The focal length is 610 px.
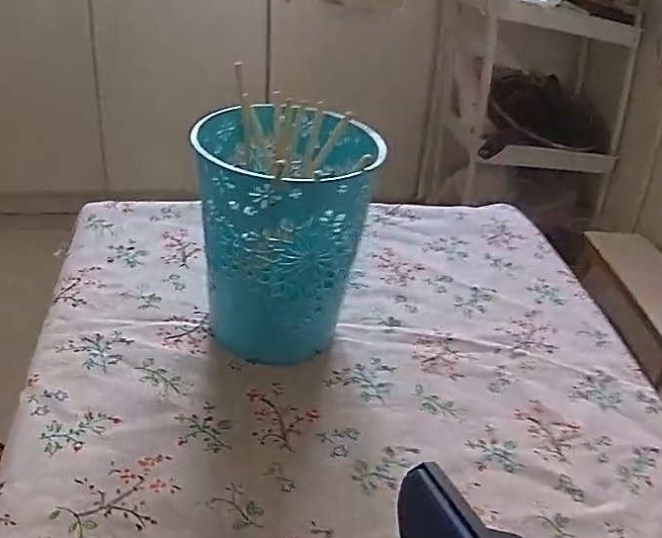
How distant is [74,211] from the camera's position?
4.570 ft

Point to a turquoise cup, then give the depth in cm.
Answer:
[286, 240], 38.1 cm

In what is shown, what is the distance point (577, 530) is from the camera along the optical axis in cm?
35.1

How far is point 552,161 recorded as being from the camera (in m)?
1.172

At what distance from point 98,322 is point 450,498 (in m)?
0.409

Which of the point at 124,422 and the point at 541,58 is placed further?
the point at 541,58

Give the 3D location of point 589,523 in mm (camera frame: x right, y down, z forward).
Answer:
(183, 160, 357)

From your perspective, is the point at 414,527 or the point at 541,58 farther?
the point at 541,58

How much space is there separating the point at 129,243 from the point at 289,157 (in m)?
0.199

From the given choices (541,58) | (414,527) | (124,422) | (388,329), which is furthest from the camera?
(541,58)

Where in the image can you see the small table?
[352,494]

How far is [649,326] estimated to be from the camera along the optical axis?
88.0 cm

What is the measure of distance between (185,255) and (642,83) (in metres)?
1.034

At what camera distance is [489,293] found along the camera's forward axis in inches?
22.39

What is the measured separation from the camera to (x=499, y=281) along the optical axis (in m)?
0.586

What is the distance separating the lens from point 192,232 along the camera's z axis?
1.924 feet

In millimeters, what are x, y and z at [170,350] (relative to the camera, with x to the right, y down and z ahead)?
(-120, 62, 445)

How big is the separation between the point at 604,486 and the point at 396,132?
1.099 metres

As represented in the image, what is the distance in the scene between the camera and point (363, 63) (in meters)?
1.281
